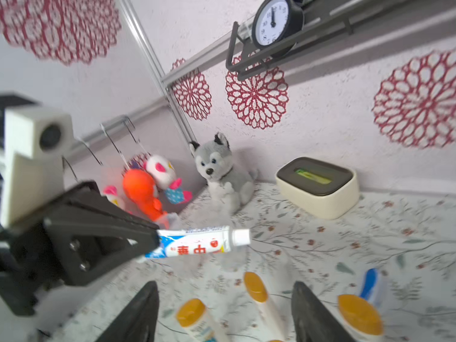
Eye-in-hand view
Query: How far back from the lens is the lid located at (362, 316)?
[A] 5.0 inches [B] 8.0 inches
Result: B
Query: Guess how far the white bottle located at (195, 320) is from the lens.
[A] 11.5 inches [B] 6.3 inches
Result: A
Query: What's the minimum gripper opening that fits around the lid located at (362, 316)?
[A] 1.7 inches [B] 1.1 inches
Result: B
